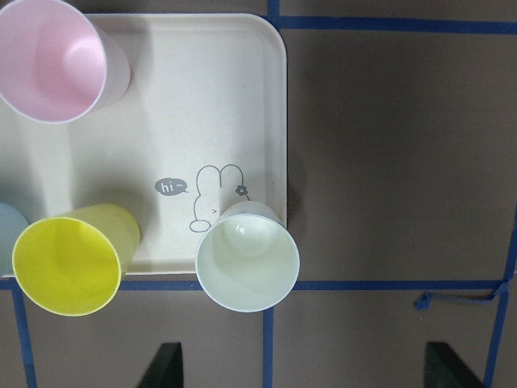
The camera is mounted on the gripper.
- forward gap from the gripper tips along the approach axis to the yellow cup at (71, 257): 17 centimeters
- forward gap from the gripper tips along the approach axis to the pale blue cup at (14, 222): 18 centimeters
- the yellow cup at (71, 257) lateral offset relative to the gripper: 19 centimeters left
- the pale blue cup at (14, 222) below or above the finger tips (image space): Above
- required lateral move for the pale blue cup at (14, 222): Left
